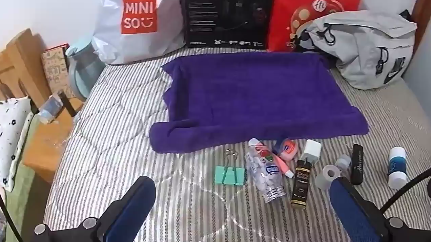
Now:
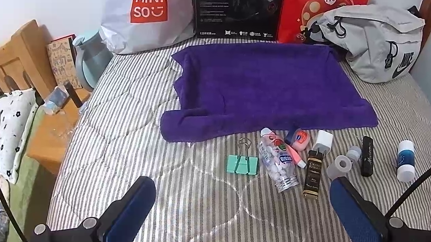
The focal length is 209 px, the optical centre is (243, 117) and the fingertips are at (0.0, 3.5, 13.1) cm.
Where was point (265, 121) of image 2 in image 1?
[254, 131]
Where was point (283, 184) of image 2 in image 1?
[270, 194]
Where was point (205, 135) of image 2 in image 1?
[193, 146]
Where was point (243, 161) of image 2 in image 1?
[230, 172]
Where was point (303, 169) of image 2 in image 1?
[291, 179]
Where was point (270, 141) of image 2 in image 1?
[257, 152]
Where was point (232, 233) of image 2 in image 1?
out of view
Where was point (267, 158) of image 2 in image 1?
[253, 169]
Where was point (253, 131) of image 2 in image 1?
[241, 141]
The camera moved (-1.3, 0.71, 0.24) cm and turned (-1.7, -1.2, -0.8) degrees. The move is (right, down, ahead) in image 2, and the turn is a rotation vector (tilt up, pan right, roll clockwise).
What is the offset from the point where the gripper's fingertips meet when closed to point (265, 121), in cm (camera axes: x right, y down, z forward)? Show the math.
Same point in image 1: (254, 131)
Lens distortion: small
Without the rotation = (254, 131) rotated by (1.7, 1.2, 0.8) degrees = (258, 125)
Shift in x = 258 - 265 = -7 px, too small to triangulate
Depth by eye ≈ 32.4 cm
Right of the camera = (x - centre x) × depth / focal length = (265 - 243) × 32.4 / 209 = 3.4 cm
Down from the camera = (y - centre y) × depth / focal length = (121 - 117) × 32.4 / 209 = 0.6 cm
From the fingertips = (right, down, depth) - fingertips = (3.4, 0.6, 32.4) - (0.0, 3.5, 13.1) = (3.4, -2.9, 19.3) cm
Between the fingers? no
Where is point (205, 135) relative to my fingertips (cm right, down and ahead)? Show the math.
Same point in image 1: (193, 146)
Lens distortion: small
Without the rotation = (193, 146) rotated by (1.7, 1.2, 0.8) degrees = (197, 139)
Shift in x = 197 - 205 = -8 px, too small to triangulate
Depth by eye ≈ 31.3 cm
Right of the camera = (x - centre x) × depth / focal length = (205 - 243) × 31.3 / 209 = -5.7 cm
Down from the camera = (y - centre y) × depth / focal length = (135 - 117) × 31.3 / 209 = 2.7 cm
From the fingertips = (right, down, depth) - fingertips = (-5.7, 2.7, 31.3) - (0.0, 3.5, 13.1) = (-5.7, -0.8, 18.2) cm
Between the fingers? no
